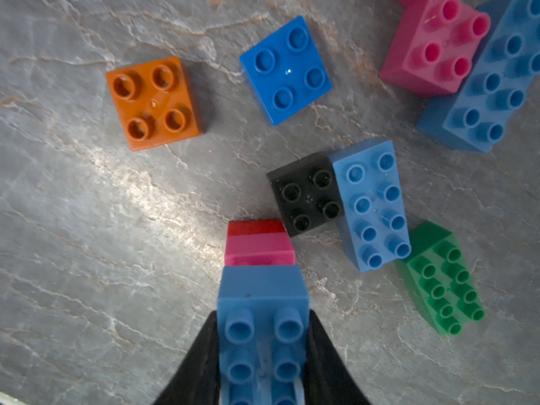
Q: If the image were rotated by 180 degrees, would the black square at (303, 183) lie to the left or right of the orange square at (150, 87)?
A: left
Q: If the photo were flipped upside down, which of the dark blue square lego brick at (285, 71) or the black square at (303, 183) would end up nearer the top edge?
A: the black square
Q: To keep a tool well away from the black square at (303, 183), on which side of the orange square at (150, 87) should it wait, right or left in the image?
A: left
